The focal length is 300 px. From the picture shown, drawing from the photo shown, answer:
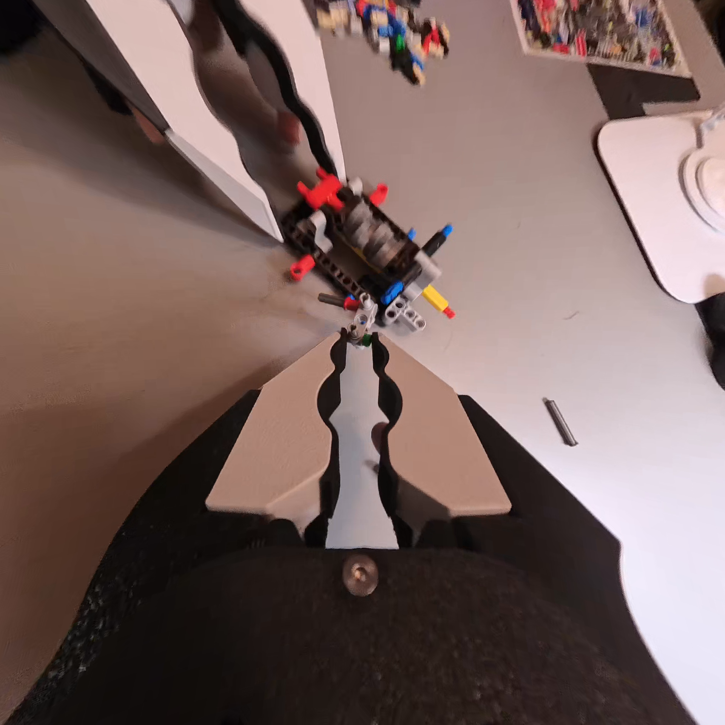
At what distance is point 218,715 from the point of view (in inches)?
1.46

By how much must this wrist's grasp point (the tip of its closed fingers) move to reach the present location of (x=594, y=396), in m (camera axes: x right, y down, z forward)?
(0.162, 0.038, 0.060)

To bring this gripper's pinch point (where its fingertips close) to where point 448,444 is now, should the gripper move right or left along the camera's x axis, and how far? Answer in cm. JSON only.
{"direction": "right", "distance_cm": 2.2}

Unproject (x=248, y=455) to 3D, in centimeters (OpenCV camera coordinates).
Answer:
(-2.8, 2.3, 7.5)

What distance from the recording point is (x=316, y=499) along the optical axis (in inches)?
2.76

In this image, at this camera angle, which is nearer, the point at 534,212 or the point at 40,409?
the point at 40,409

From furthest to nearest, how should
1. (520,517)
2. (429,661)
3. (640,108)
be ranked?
1. (640,108)
2. (520,517)
3. (429,661)

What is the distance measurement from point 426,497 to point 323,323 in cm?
13.2

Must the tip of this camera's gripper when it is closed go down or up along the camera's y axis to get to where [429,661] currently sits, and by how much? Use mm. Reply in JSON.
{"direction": "down", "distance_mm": 55}

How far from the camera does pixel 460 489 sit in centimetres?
6.7

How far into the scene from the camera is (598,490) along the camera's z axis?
20.0 cm

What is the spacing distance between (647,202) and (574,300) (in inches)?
4.88

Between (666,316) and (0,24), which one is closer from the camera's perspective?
(0,24)

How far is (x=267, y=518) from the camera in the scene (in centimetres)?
6.2

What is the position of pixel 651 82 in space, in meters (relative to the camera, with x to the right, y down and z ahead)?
(0.279, -0.270, 0.294)

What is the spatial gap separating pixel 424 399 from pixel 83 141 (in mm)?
234

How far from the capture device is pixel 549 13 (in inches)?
10.96

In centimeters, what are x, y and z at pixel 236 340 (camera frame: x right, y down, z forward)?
(-7.0, -1.2, 16.9)

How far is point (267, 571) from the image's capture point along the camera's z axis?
0.050 meters

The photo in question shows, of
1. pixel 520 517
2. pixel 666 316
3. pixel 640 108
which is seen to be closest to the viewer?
pixel 520 517

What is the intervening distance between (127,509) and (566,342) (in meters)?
0.279

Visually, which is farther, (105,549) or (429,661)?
(105,549)

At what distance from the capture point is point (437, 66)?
237 millimetres

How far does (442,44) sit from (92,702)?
0.365 metres

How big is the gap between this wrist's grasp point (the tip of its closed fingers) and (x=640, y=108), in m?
0.365

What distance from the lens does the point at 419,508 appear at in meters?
0.069

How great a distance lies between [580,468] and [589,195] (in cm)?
21.6
